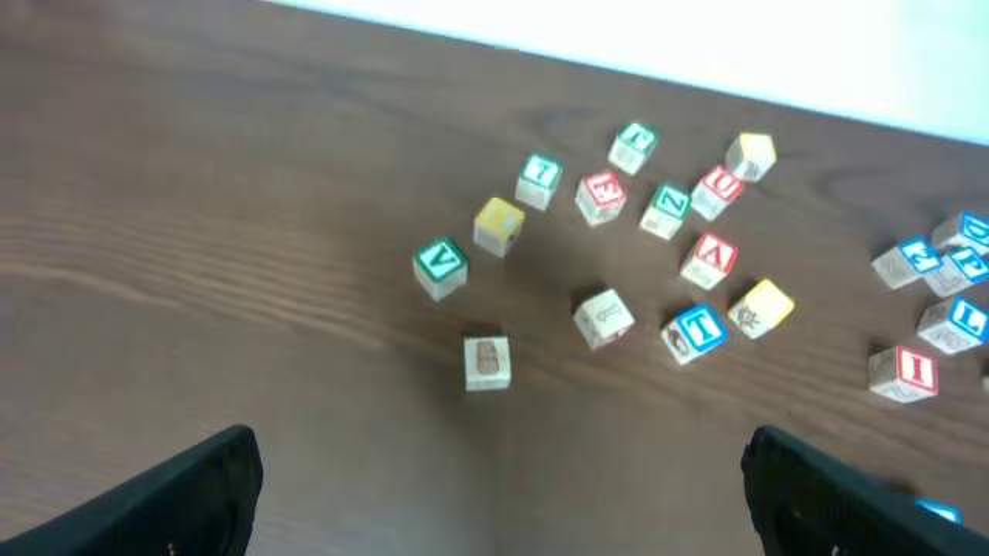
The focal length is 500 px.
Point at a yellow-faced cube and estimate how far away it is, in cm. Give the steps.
Pixel: (499, 218)
Opposite edges: (484, 248), (510, 204)
Size in pixels = sqrt((510 - 484)^2 + (248 - 204)^2) = 51 px
Real size: about 4.1 cm
Depth = focal length * real size / size in pixels = 500 * 4.1 / 51 = 40.2 cm
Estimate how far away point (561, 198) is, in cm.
44.8
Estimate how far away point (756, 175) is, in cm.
47.1
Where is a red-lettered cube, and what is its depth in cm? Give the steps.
Pixel: (603, 198)
Opposite edges: (579, 208), (621, 186)
Size in pixels = sqrt((621 - 579)^2 + (208 - 186)^2) = 47 px
Real size: about 4.0 cm
Depth = focal length * real size / size in pixels = 500 * 4.0 / 47 = 42.6 cm
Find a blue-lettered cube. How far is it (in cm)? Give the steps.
Pixel: (912, 260)
Opposite edges: (897, 246), (916, 280)
Size in pixels = sqrt((916 - 897)^2 + (280 - 246)^2) = 39 px
Real size: about 3.2 cm
Depth = focal length * real size / size in pixels = 500 * 3.2 / 39 = 41.0 cm
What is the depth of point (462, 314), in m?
0.390
